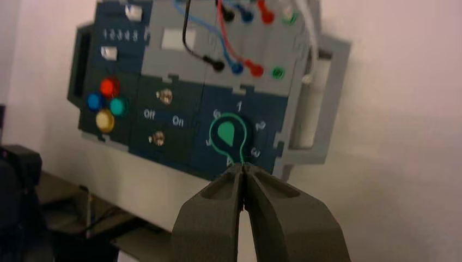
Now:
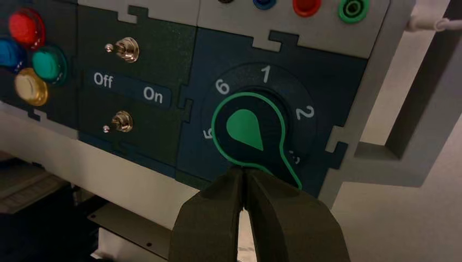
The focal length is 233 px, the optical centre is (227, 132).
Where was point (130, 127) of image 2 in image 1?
[162, 141]
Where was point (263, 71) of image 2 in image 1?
[238, 105]
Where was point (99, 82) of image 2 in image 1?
[147, 115]
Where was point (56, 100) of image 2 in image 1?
[118, 127]
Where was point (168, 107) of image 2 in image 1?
[186, 127]
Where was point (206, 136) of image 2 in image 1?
[207, 143]
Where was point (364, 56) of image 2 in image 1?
[286, 96]
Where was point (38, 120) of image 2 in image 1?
[104, 141]
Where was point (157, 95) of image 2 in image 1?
[180, 120]
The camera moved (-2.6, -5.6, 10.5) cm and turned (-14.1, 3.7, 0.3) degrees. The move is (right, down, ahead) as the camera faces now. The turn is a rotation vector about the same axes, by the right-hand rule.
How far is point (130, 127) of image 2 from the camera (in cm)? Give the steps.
Match in image 1: (162, 141)
Lens distortion: small
With the camera's turn undone = (162, 141) rotated by (14.1, -3.7, -0.3) degrees = (144, 83)
Parallax in y = 83 - 127 = -44 px
Pixels from centre = 83 - 132 = -49 px
Depth = (focal length · move down - pixels from centre · move ahead) / parallax = (233 · (-5.6) - (-49) · 10.5) / (-44) = (-1304.8 - (-514.5)) / (-44) = -790.3 / (-44) = 18.0 cm
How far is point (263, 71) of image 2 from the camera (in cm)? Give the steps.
Match in image 1: (238, 105)
Lens distortion: small
With the camera's turn undone = (238, 105) rotated by (14.1, -3.7, -0.3) degrees = (223, 44)
Parallax in x = 223 - 263 = -40 px
Pixels from centre = 223 - 227 = -4 px
Depth = (focal length · move right - pixels from centre · move ahead) / parallax = (233 · (-2.6) - (-4) · 10.5) / (-40) = (-605.8 - (-42)) / (-40) = -563.8 / (-40) = 14.1 cm
